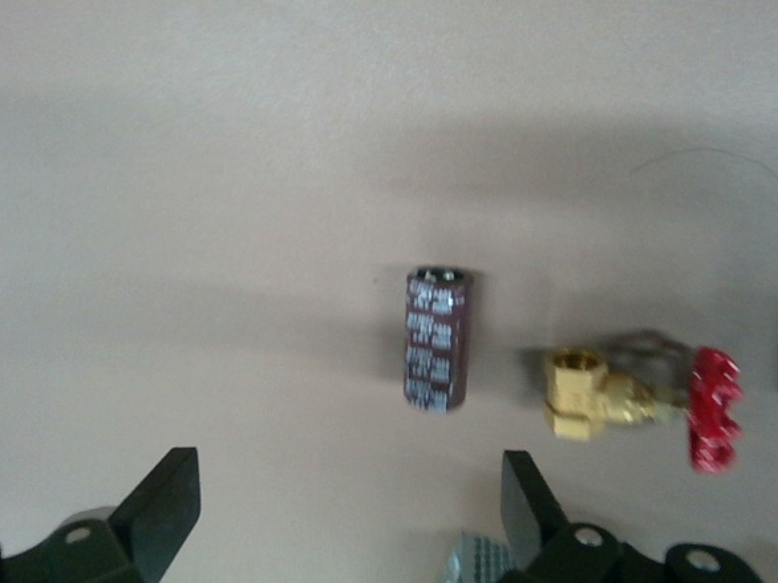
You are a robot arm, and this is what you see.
The along-axis distance from the fingertips to the capacitor at pixel x=438, y=290 works out to 54 millimetres.
In the plane at right angles to the fingers, the tool must move to align with the capacitor at pixel x=438, y=290 by 33 millimetres right and 55 millimetres up.
